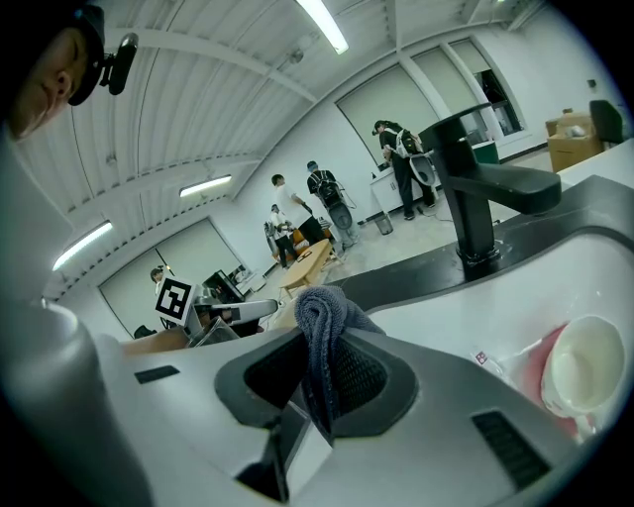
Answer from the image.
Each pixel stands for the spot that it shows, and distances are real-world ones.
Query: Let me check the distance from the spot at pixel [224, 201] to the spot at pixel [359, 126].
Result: The 3D distance between the spot at pixel [224, 201] and the spot at pixel [359, 126] comes to 424 centimetres.
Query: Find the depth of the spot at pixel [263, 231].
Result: From the look of it, the spot at pixel [263, 231] is 453 centimetres from the camera.
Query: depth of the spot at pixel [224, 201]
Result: The range from the camera to the spot at pixel [224, 201] is 414 centimetres.
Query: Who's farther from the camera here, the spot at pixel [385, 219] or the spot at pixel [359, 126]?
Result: Comparing the spot at pixel [359, 126] and the spot at pixel [385, 219], the more distant object is the spot at pixel [359, 126].
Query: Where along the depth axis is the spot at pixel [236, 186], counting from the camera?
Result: The distance between the lens and the spot at pixel [236, 186] is 393 centimetres.
